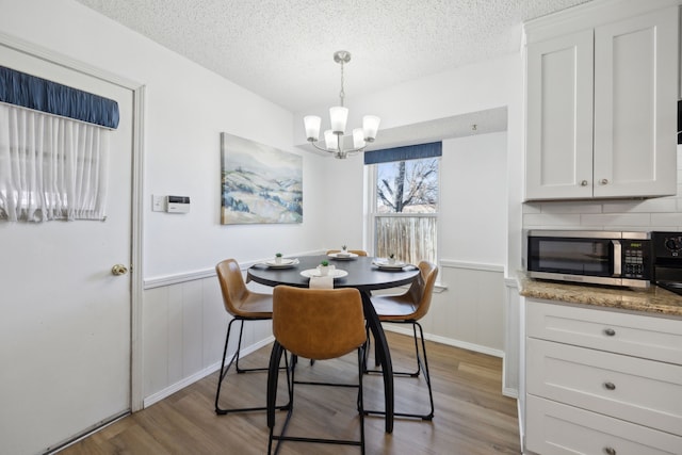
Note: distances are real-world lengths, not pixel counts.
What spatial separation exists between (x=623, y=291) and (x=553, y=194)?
60 centimetres

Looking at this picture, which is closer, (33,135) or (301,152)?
(33,135)

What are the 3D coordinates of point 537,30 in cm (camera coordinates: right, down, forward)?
(119, -119, 165)

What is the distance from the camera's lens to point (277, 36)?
1866 mm

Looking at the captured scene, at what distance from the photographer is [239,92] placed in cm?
254

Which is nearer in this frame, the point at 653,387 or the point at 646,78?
the point at 653,387

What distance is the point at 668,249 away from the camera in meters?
1.53

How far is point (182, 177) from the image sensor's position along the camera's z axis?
6.89 feet

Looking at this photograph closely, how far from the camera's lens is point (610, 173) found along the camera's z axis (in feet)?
4.88

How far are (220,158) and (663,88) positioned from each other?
2.84 m

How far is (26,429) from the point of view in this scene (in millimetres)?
1403

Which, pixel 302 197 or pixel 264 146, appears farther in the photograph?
pixel 302 197

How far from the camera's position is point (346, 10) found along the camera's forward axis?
64.0 inches

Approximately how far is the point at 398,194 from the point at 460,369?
1.95m

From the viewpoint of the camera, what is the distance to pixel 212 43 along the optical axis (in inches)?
76.4

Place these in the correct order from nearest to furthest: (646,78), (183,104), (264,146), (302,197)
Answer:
(646,78) < (183,104) < (264,146) < (302,197)

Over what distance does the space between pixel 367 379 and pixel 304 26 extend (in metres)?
2.61

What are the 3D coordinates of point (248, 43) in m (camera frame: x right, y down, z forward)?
(-0.65, -1.31, 1.94)

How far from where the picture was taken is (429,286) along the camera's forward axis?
1818mm

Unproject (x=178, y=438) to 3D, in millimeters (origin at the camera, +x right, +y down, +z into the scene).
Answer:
(-947, 1230, 1590)

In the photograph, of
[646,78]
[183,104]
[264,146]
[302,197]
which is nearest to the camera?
[646,78]

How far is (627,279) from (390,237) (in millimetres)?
2198

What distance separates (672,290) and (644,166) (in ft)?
2.10
